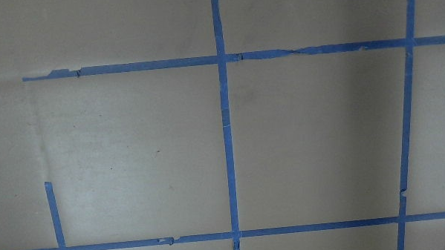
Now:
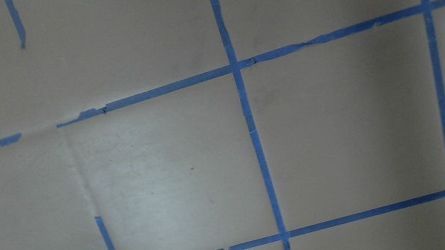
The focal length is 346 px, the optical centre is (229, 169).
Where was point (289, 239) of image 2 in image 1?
[240, 238]
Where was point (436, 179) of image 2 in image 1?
[387, 205]
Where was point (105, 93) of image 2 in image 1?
[82, 55]
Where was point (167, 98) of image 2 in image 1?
[147, 74]
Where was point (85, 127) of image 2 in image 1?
[53, 86]
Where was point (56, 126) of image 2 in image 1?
[22, 79]
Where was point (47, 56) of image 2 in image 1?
[27, 2]
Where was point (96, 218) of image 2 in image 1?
[46, 183]
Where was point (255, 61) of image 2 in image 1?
[242, 57]
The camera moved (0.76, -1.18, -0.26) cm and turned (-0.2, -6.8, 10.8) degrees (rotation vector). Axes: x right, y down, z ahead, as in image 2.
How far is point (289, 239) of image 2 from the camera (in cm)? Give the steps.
In image 1: (240, 238)
Lens distortion: small
Without the rotation = (240, 238) rotated by (0.2, 6.8, -10.8) degrees = (294, 230)
Disparity in y = 230 - 239 = -9 px, too small to triangulate
Depth by eye: about 49.4 cm
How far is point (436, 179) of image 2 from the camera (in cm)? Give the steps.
In image 1: (387, 205)
Lens distortion: small
Without the rotation = (387, 205) rotated by (0.2, 6.8, -10.8) degrees = (444, 170)
Disparity in y = 170 - 179 = -9 px, too small to triangulate
Depth by eye: about 46.2 cm
